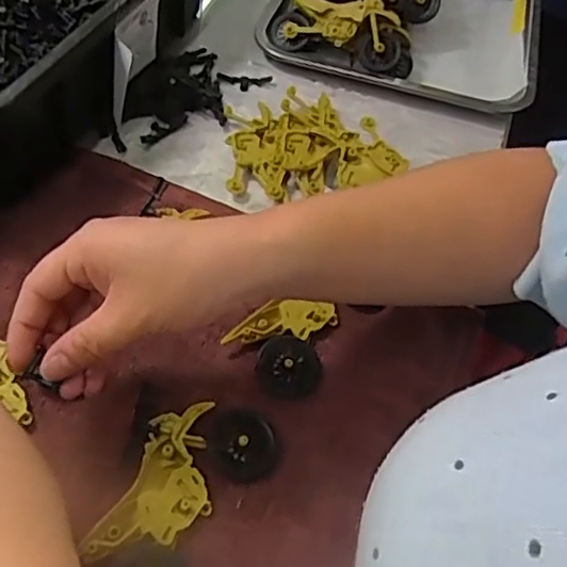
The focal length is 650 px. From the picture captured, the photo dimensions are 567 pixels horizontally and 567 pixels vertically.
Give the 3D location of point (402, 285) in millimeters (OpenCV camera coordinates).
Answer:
(65, 0, 359)

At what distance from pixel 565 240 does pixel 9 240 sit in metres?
0.34

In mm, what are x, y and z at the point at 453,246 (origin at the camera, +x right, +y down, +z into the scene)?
(91, -20, 353)

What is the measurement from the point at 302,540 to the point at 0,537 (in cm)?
15.9

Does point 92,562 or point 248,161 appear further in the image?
point 248,161

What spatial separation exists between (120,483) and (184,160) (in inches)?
10.35

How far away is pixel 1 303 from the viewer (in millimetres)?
410

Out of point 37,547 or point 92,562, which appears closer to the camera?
point 37,547

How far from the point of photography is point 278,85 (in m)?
0.59

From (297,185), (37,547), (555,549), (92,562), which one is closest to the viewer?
(555,549)

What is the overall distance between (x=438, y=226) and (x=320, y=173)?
6.91 inches

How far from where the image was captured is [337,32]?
58.3 cm

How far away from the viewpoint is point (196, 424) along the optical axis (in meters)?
0.37

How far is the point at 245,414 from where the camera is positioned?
0.38m

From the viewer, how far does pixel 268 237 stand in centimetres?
31.1

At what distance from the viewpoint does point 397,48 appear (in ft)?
1.94

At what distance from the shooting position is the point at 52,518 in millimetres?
260

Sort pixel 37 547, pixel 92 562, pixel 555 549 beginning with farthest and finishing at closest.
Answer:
pixel 92 562
pixel 37 547
pixel 555 549

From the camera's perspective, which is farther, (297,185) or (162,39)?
(162,39)

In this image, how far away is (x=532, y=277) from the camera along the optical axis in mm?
366

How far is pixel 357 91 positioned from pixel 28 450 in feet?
1.43

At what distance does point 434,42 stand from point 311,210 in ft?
1.34

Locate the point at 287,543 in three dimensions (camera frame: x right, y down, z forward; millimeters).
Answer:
(2, 133, 346)
